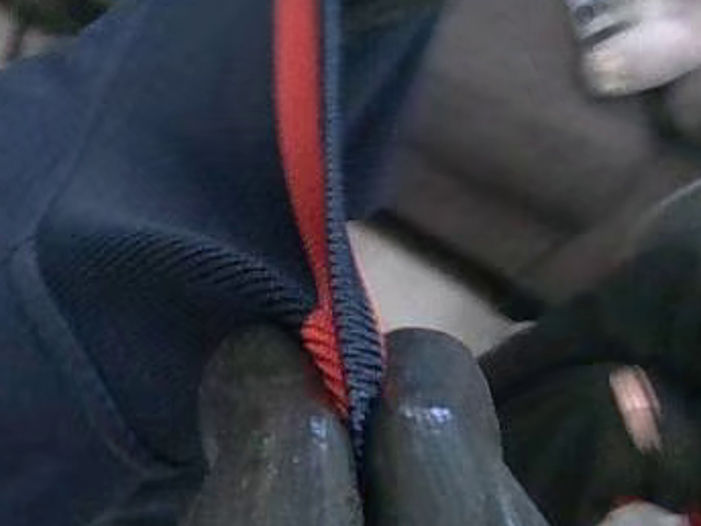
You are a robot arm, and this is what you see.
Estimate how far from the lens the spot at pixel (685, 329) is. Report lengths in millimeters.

597 mm

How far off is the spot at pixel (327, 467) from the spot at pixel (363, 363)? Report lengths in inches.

0.6 in

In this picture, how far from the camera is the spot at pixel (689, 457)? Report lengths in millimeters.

606 mm

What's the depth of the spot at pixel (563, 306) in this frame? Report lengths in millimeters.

670 mm

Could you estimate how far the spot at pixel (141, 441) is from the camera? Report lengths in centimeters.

11.6 cm

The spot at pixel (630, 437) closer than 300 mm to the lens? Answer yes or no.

no

